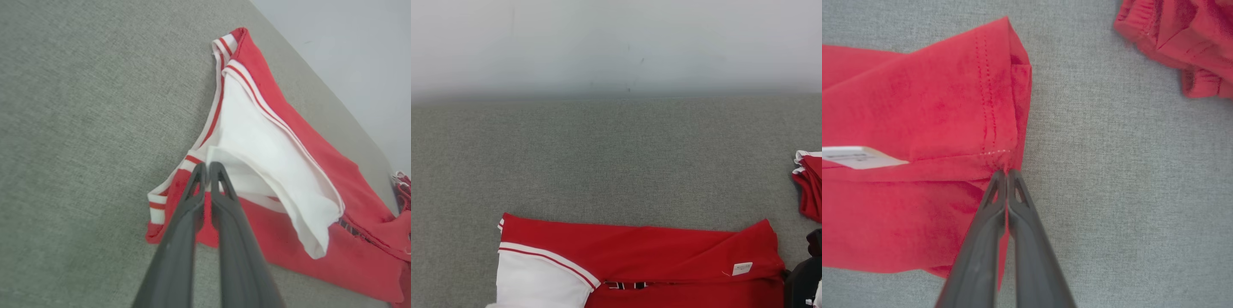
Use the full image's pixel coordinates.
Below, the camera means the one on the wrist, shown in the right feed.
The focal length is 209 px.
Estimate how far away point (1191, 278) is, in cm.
14.5
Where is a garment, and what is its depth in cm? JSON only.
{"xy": [911, 106], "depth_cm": 11.5}
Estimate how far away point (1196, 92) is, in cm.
13.3
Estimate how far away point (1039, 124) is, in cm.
14.1
